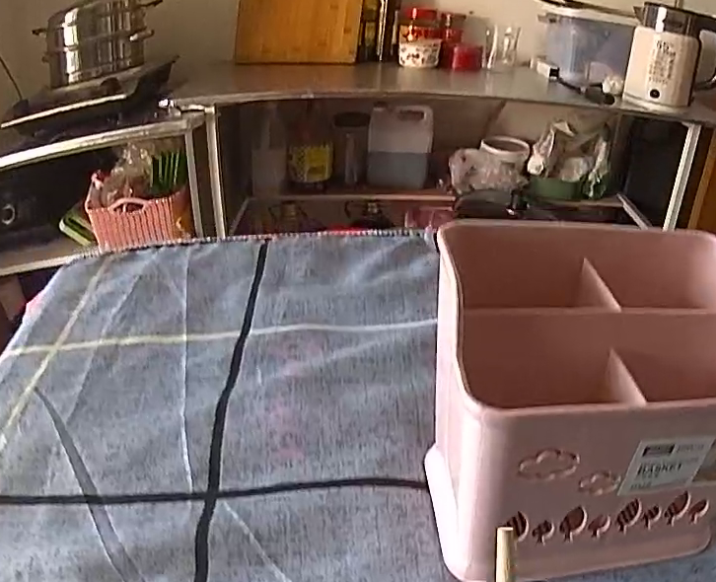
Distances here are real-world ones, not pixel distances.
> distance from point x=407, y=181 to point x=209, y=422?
1.271 m
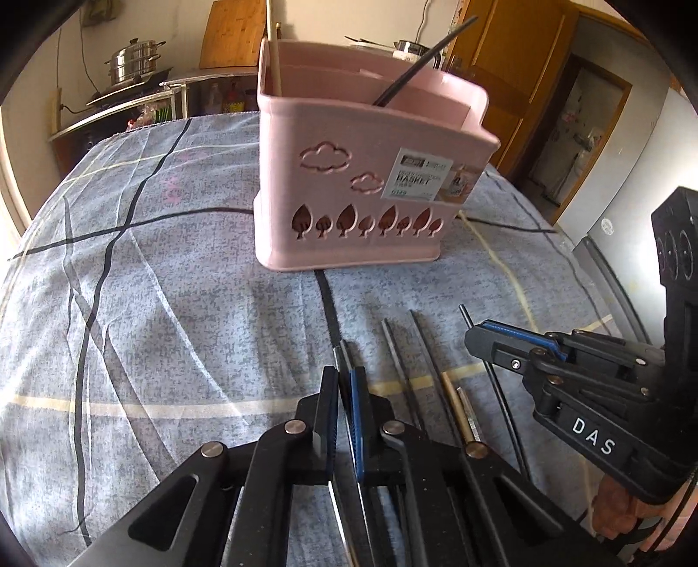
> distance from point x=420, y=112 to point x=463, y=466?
0.193 m
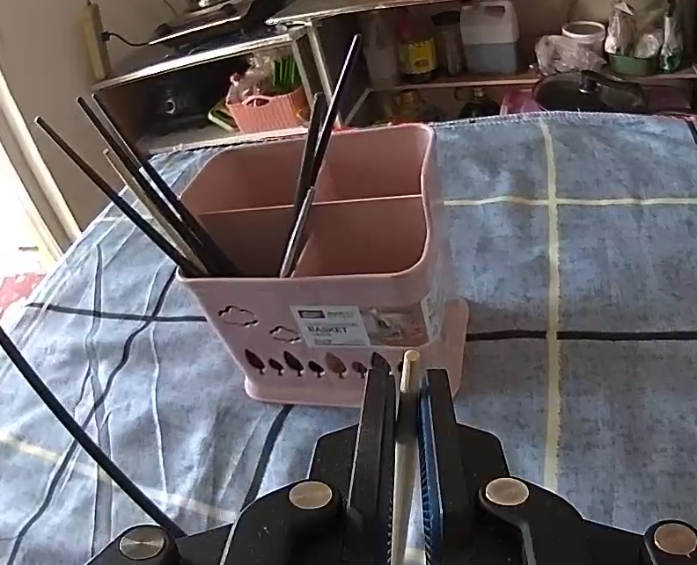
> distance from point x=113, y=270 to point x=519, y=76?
1.274 m
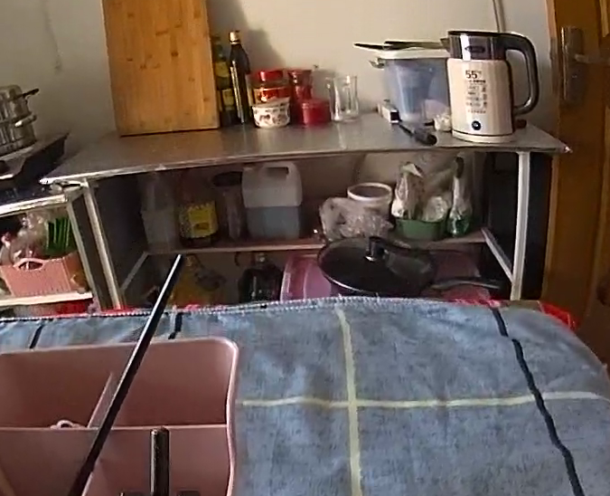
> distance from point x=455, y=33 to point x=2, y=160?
1.131 m
